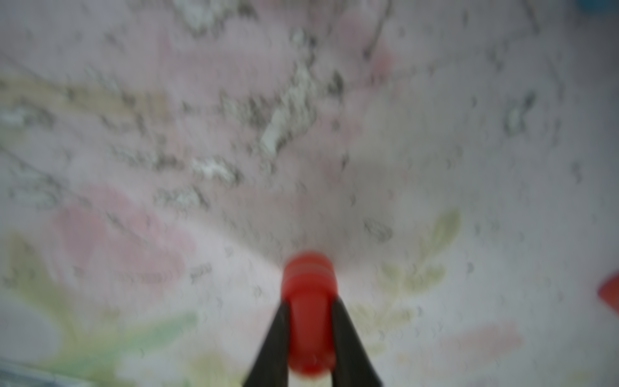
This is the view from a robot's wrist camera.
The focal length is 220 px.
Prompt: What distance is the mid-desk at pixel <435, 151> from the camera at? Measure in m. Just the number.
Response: 0.081

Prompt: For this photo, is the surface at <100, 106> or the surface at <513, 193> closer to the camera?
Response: surface at <100, 106>

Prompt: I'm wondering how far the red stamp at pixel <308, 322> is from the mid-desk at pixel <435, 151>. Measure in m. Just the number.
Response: 0.075

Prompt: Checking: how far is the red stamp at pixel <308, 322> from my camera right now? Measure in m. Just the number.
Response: 0.077

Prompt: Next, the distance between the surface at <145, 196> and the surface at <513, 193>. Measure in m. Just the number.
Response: 0.151

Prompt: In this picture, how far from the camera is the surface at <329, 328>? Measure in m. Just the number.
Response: 0.076

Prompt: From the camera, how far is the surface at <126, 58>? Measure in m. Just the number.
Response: 0.064

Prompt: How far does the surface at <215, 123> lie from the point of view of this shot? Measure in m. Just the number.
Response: 0.074

